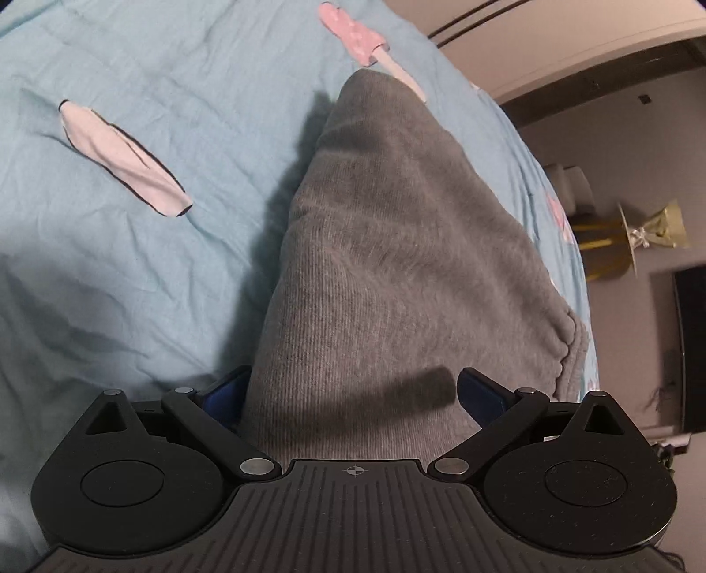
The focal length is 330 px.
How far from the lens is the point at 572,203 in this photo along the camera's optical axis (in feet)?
5.86

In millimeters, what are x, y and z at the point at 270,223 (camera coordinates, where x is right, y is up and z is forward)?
(-46, 36, 173)

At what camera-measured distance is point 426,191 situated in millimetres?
189

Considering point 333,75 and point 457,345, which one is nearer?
point 457,345

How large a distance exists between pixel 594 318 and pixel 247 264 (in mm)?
2391

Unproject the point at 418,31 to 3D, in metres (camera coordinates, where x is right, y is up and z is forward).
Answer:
(0.101, 0.419, 0.407)

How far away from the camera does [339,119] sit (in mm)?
195

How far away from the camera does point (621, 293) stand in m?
1.70

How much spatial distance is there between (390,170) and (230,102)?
10.5 centimetres

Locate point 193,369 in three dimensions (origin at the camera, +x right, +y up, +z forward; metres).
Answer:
(-0.072, -0.036, 0.132)

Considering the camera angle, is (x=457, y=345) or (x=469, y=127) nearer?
(x=457, y=345)

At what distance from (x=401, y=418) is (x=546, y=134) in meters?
2.98

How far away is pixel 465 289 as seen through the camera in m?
0.19

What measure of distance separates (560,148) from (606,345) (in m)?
1.59

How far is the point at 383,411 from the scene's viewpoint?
132mm

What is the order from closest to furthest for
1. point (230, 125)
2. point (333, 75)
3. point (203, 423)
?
point (203, 423), point (230, 125), point (333, 75)

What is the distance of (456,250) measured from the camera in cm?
19.5

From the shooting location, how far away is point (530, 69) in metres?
1.14

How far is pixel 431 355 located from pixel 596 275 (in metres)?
2.23

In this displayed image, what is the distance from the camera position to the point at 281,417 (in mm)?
110

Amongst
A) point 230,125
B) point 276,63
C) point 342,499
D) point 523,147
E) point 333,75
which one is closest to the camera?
point 342,499

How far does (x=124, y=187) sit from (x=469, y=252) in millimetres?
200

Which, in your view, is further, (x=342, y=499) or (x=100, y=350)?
(x=100, y=350)
